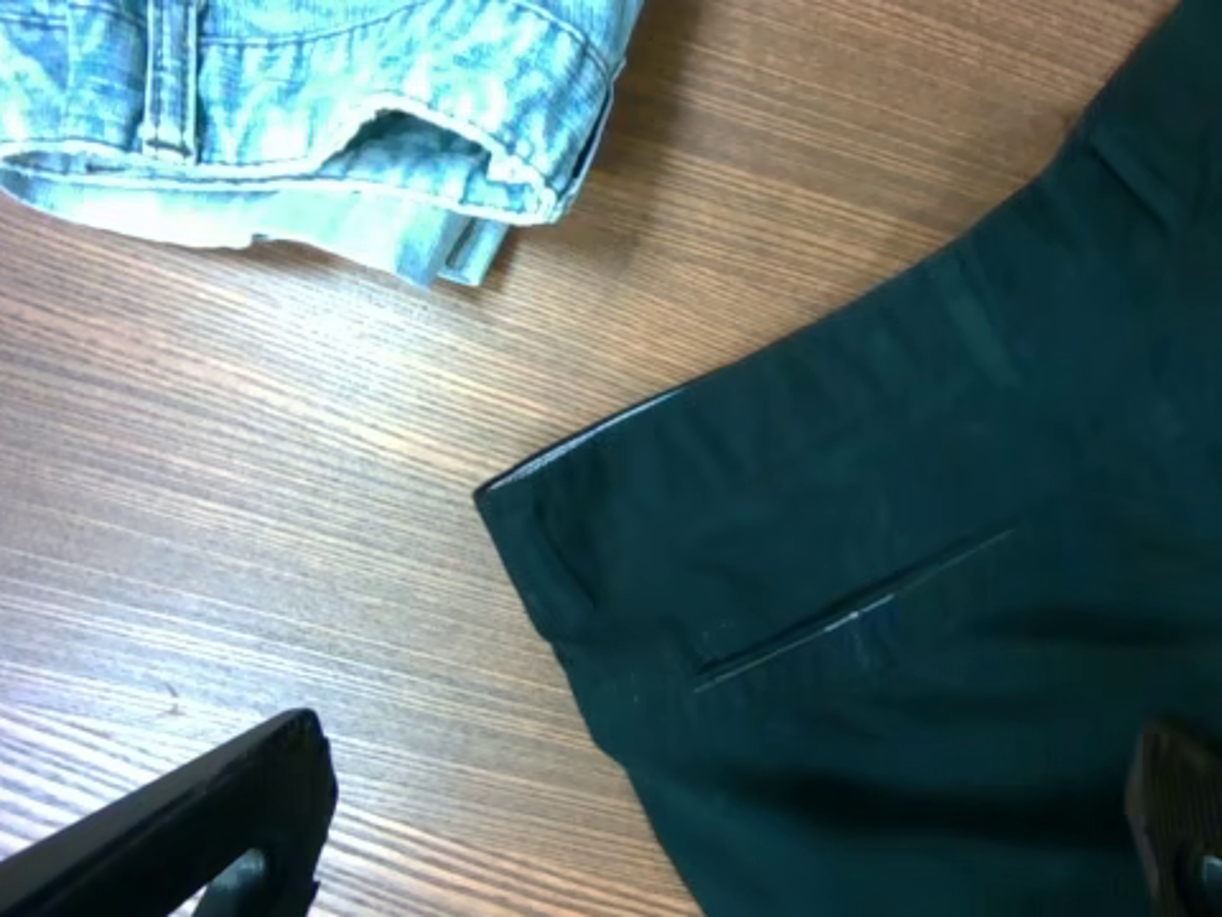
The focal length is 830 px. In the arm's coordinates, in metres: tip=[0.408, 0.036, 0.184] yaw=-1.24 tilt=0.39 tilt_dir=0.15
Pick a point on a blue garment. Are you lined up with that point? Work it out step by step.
Blue garment: pixel (202, 151)
Spot straight below the gripper: (692, 516)
Gap right in the image ≈ -0.139 m
Gap up in the image ≈ 0.109 m
Image right, in the arm's axes = (cos(yaw), sin(yaw)) = (cos(-1.24), sin(-1.24)) = (0.325, -0.946)
Image up, in the arm's axes = (-sin(yaw), cos(yaw)) = (0.946, 0.325)
Move = gap right × image right + gap up × image up = -0.139 × (0.325, -0.946) + 0.109 × (0.946, 0.325) = (0.058, 0.167) m
Target = tip + move = (0.408, 0.036) + (0.058, 0.167) = (0.466, 0.203) m
Distance to move = √(0.058² + 0.167²) = 0.177 m
Lined up (within 0.02 m)? 0.177 ≥ 0.02, so no
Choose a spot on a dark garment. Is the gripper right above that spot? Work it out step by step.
Dark garment: pixel (1123, 485)
Spot straight below the gripper: (692, 516)
Gap right in the image ≈ 0.154 m
Gap up in the image ≈ 0.013 m
Image right, in the arm's axes = (cos(yaw), sin(yaw)) = (cos(-1.24), sin(-1.24)) = (0.325, -0.946)
Image up, in the arm's axes = (-sin(yaw), cos(yaw)) = (0.946, 0.325)
Move = gap right × image right + gap up × image up = 0.154 × (0.325, -0.946) + 0.013 × (0.946, 0.325) = (0.062, -0.141) m
Target = tip + move = (0.408, 0.036) + (0.062, -0.141) = (0.470, -0.105) m
Distance to move = √(0.062² + (-0.141)²) = 0.154 m
Lined up (within 0.02 m)? 0.154 ≥ 0.02, so no
